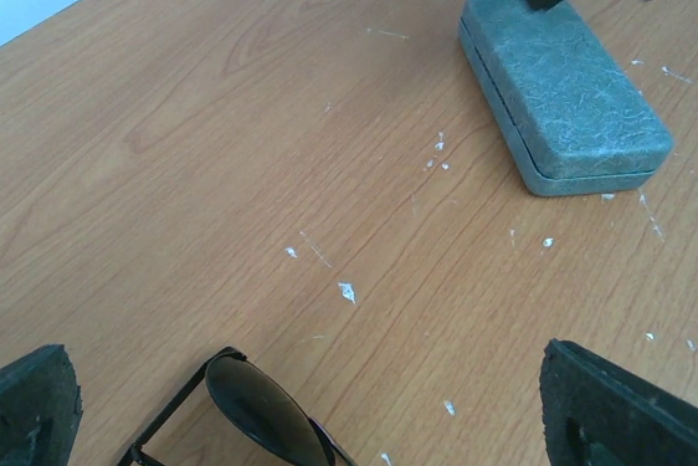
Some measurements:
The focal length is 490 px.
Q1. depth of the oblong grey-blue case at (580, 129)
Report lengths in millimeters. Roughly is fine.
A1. approximately 252 millimeters

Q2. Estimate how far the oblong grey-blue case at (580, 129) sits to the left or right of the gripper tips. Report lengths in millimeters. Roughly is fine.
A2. right by 144 millimeters

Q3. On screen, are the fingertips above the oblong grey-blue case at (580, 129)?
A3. no

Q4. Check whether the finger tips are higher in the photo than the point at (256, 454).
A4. yes

